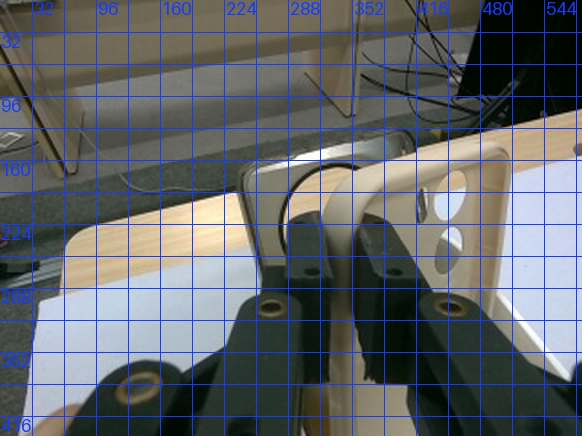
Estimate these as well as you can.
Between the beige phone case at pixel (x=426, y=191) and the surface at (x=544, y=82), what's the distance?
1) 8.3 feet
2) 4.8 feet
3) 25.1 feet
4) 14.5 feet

2)

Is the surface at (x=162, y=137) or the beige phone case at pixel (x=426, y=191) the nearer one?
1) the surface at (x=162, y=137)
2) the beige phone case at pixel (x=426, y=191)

2)

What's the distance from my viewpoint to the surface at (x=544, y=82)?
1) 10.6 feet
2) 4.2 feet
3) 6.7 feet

2)

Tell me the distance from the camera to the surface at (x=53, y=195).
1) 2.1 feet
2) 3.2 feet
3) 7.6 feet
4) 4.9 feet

4)

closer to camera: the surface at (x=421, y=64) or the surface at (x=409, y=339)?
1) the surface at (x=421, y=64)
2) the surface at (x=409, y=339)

2)

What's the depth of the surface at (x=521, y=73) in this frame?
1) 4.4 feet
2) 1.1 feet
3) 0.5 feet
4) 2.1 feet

1)

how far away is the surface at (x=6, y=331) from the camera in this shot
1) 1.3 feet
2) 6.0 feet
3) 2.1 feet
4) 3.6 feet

4)

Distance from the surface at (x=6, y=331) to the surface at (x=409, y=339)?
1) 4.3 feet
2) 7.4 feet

1)

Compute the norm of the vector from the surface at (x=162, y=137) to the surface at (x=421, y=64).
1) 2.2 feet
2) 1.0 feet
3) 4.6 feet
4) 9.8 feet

3)

